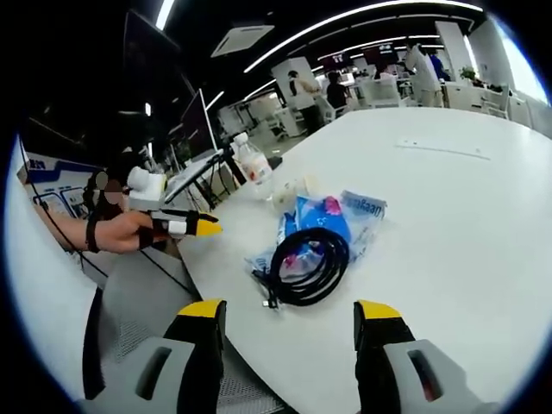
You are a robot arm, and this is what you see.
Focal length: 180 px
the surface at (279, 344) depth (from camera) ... 176 millimetres.
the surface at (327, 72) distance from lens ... 2676 millimetres.
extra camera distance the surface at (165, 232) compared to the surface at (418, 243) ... 88 millimetres.
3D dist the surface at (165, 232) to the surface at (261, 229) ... 195 millimetres.
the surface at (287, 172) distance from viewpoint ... 558 millimetres.
